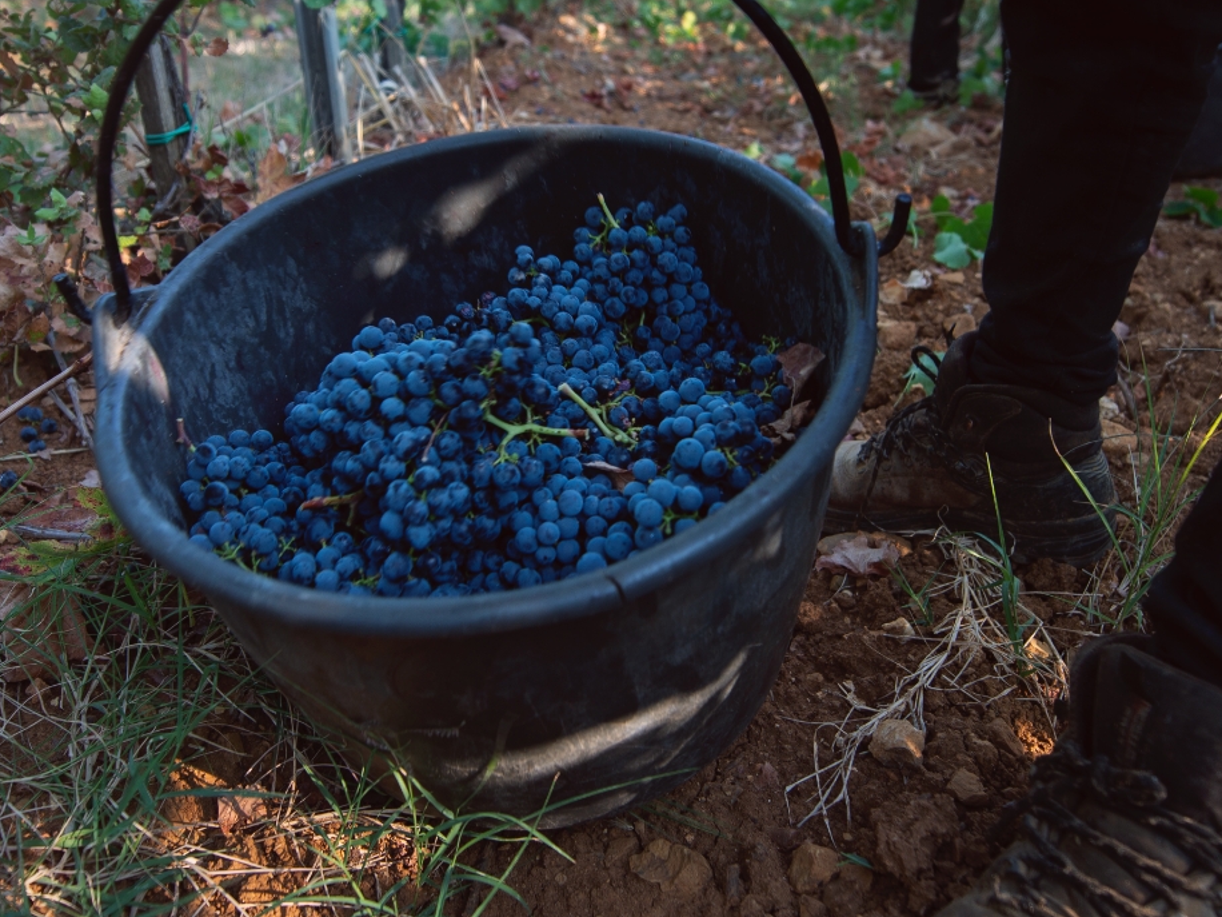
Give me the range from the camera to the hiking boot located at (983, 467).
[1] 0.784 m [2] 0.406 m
1

